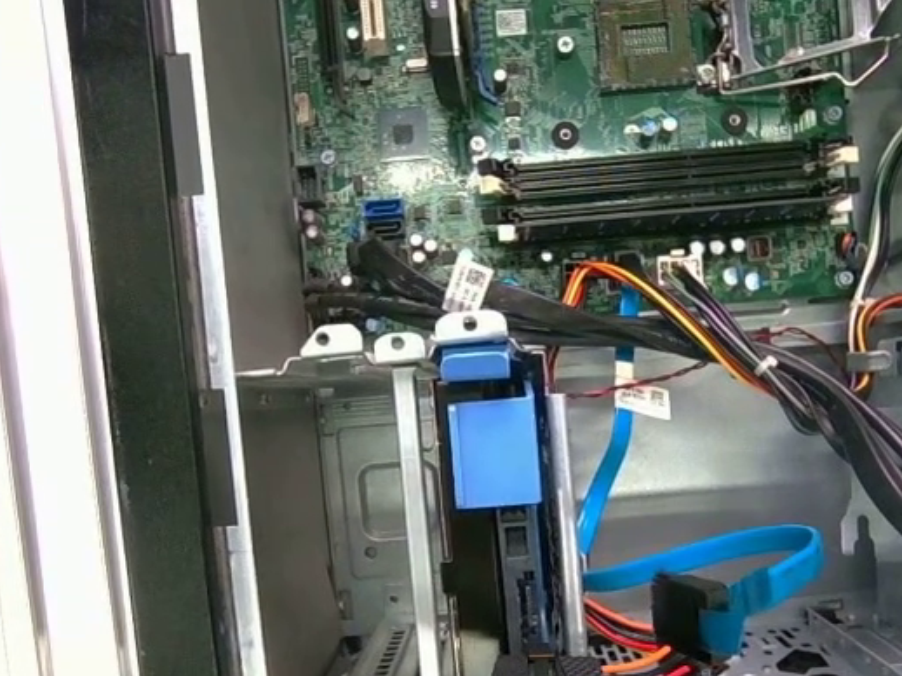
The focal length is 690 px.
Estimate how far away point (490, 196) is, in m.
0.296
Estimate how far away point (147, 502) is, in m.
0.154
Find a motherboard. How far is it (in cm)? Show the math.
Position in the image: (531, 136)
Edge pixels: (293, 148), (852, 148)
Span in pixels = 852 - 293 = 559 px
Physical span ≈ 24.0 cm
Depth = focal length × physical span / span in pixels = 690 × 24.0 / 559 = 29.6 cm
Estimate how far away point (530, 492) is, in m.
0.170
